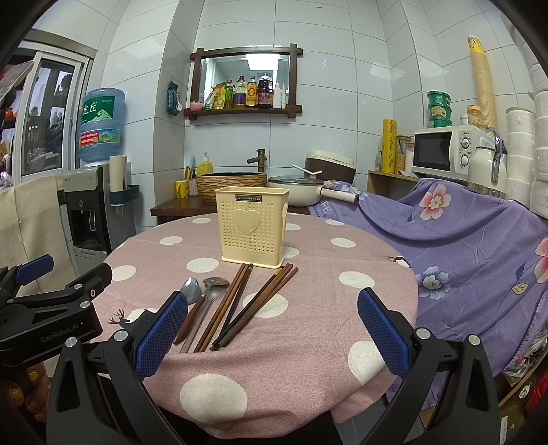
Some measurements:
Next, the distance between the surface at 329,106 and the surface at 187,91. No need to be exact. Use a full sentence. The straight-line distance between the surface at 329,106 and the surface at 187,91 is 986 mm.
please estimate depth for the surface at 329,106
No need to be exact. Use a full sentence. Looking through the camera, the surface at 329,106 is about 1198 mm away.
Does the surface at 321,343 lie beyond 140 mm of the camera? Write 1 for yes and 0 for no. 1
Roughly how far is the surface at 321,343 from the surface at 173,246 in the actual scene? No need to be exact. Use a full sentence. The surface at 321,343 and the surface at 173,246 sit about 441 mm from each other.
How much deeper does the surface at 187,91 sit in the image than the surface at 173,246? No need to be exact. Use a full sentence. The camera's distance to the surface at 187,91 is greater than its distance to the surface at 173,246 by 625 mm.
